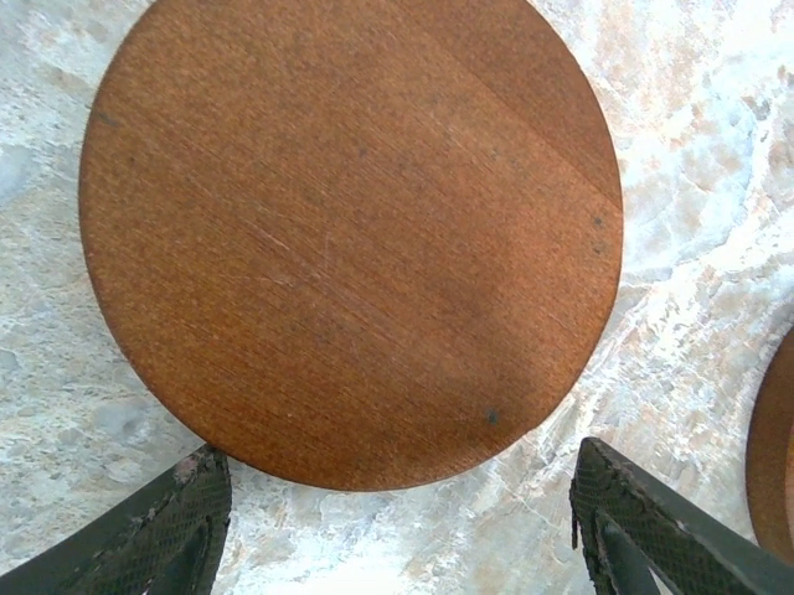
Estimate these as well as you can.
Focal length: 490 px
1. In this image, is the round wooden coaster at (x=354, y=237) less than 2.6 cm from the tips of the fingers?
No.
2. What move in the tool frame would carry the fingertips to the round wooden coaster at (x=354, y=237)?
0.9 cm left, then 4.1 cm up, then 1.8 cm forward.
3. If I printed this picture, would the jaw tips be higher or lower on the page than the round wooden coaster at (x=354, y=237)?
Lower.
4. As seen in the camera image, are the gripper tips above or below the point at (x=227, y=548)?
Above.
